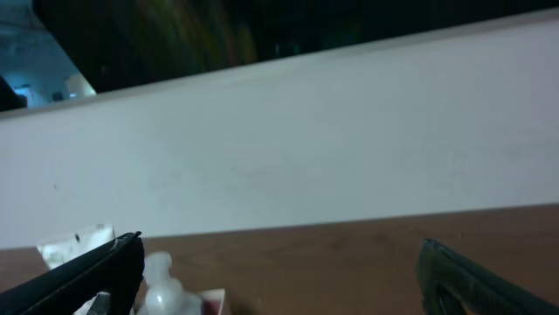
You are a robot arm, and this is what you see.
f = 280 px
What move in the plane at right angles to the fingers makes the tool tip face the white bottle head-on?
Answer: left: 119 mm; down: 203 mm
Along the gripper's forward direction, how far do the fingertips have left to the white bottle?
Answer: 143 mm
